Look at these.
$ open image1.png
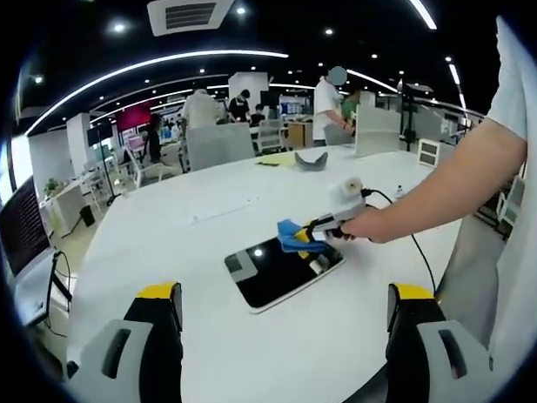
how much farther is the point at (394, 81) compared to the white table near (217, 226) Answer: 349.5 centimetres.
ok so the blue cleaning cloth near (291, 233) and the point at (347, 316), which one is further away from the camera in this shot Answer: The blue cleaning cloth near (291, 233).
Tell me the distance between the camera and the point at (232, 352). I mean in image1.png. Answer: 21.4 centimetres.
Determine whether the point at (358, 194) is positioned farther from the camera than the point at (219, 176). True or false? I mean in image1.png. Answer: False.
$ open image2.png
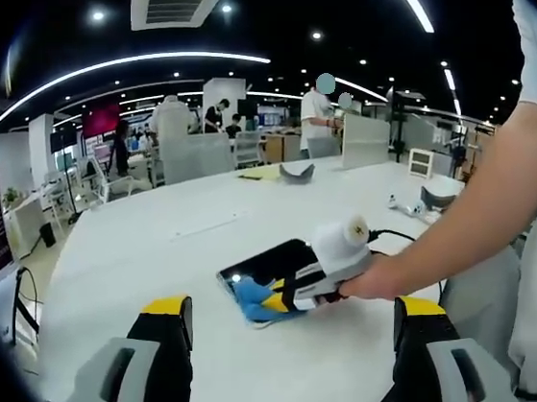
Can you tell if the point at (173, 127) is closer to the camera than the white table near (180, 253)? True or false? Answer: False.
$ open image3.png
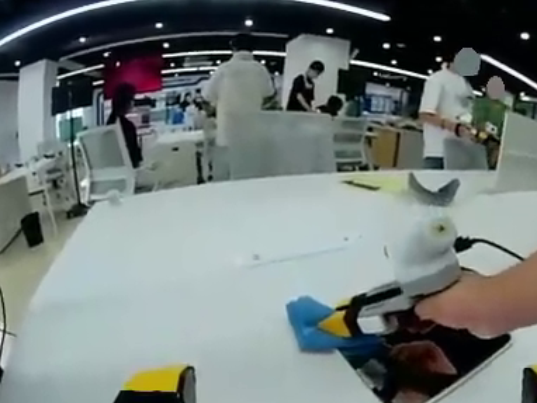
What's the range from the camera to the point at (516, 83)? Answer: 420.6 centimetres.
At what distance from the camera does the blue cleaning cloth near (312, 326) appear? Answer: 34.6 centimetres.
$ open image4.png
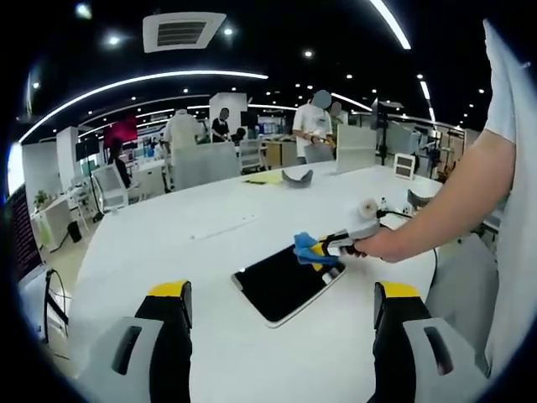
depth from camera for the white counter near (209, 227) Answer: 58.6 centimetres.
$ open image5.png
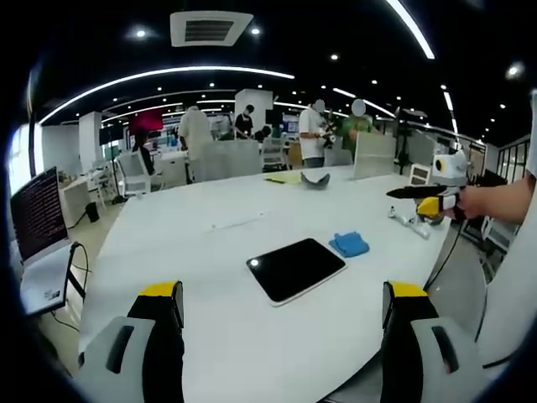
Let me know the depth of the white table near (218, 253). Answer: 48.5 centimetres.
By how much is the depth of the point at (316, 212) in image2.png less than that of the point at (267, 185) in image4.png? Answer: 32.7 centimetres.
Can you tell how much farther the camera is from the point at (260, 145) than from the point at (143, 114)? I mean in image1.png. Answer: 101.7 centimetres.
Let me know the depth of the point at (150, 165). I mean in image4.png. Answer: 233.4 centimetres.
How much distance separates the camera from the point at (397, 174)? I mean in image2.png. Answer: 123.2 centimetres.
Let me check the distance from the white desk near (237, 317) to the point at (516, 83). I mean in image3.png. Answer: 679.4 centimetres.
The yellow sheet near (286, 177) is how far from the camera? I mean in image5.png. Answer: 121.8 centimetres.
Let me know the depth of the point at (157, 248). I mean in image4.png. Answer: 45.2 centimetres.
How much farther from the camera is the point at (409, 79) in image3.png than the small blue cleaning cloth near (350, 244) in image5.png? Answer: 484.3 centimetres.
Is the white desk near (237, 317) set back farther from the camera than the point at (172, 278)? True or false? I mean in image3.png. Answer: False.
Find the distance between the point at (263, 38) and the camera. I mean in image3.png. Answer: 600.1 centimetres.
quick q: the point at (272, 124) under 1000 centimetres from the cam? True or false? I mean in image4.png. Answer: True.
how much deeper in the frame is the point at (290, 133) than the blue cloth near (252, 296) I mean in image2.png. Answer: 492.4 centimetres.
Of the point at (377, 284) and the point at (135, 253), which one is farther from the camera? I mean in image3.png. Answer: The point at (135, 253).
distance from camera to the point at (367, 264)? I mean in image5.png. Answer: 44.7 centimetres.
